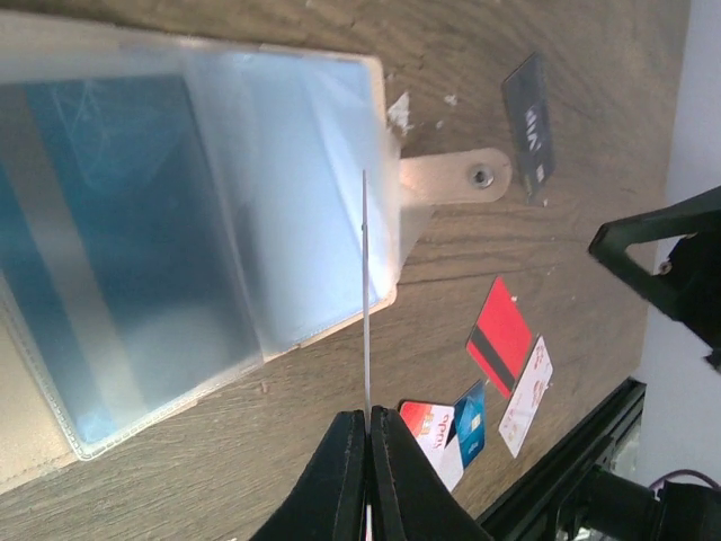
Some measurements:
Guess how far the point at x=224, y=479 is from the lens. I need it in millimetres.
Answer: About 153 millimetres from the camera.
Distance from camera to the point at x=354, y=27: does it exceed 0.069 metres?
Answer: Yes.
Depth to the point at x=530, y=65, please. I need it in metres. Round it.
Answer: Looks like 0.28 metres.
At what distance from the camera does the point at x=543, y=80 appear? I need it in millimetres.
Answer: Around 298 millimetres.
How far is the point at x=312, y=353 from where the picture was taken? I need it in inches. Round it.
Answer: Approximately 7 inches.
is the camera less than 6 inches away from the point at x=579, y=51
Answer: No.
